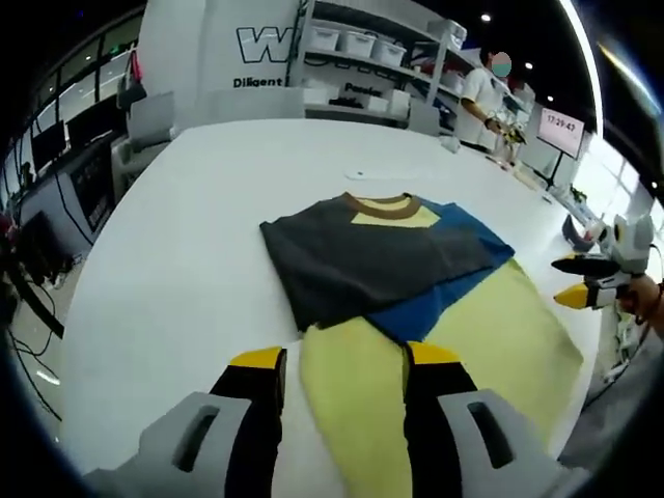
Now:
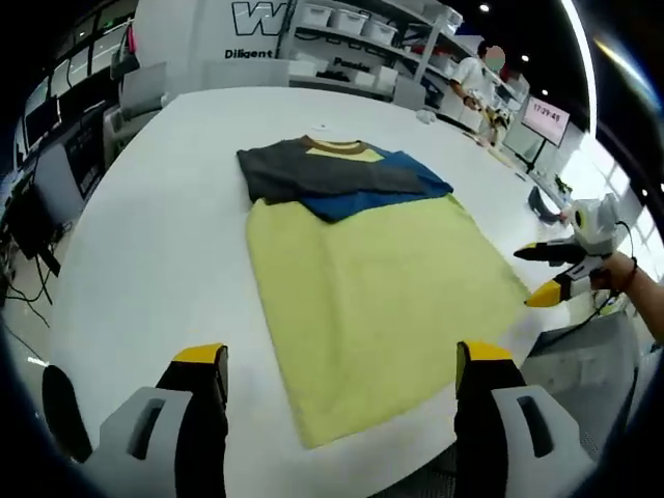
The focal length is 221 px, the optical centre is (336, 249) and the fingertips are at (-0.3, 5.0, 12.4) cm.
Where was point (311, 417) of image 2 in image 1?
out of view
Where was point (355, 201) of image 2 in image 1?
[432, 304]
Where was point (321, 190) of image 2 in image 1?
[391, 296]
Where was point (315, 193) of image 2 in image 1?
[385, 302]
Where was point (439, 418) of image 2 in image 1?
out of view
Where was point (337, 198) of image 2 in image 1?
[411, 304]
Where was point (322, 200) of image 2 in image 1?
[393, 312]
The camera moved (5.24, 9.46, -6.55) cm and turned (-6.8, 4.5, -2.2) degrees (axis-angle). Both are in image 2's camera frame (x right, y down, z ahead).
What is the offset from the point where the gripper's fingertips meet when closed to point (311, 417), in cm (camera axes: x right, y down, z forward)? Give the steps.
Match in image 1: out of view, so can't triangulate
Depth by eye ≈ 12.0 cm
Right of the camera ≈ -1.7 cm
Down from the camera ≈ 11.7 cm
From the fingertips = (right, down, depth) − fingertips = (-1.7, 11.7, 12.0) − (-0.3, 5.0, 12.4) = (-1.4, 6.7, -0.4) cm
Is that point where the fingertips would close? no
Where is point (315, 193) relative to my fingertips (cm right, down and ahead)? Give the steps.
Match in image 1: (385, 302)
Lens distortion: small
Without the rotation = (385, 302) rotated by (6.8, -4.5, 2.2) degrees = (365, 276)
Parallax in y = 276 − 193 = 83 px
Pixels from centre = 276 − 249 = 27 px
Depth = (focal length × move down − pixels from centre × move ahead) ÷ parallax = (221 × 9.46 − 27 × (-6.55)) ÷ 83 = (2090.66 − (-176.85)) ÷ 83 = 2267.51 ÷ 83 = 27.3 cm
Right of the camera = (x − centre x) × depth ÷ focal length = (315 − 336) × 27.3 ÷ 221 = -2.6 cm
Down from the camera = (y − centre y) × depth ÷ focal length = (193 − 249) × 27.3 ÷ 221 = -6.9 cm
From the fingertips = (right, down, depth) − fingertips = (-2.6, -6.9, 27.3) − (-0.3, 5.0, 12.4) = (-2.3, -11.9, 14.9) cm
Is that point where the fingertips would close? no
